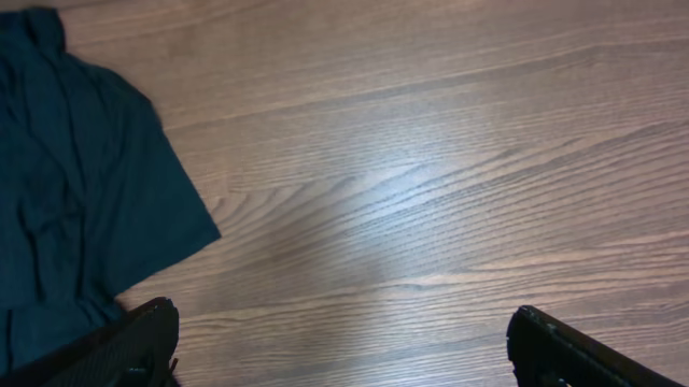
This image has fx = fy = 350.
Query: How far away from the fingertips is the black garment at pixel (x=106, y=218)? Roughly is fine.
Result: It measures 38 cm.
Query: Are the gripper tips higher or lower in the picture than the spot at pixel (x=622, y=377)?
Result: The gripper tips are higher in the picture.
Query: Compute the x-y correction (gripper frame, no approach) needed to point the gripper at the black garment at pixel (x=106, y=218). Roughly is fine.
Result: Go 26 cm left and 12 cm down.
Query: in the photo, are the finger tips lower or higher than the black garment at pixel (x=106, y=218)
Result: The finger tips are lower in the photo.
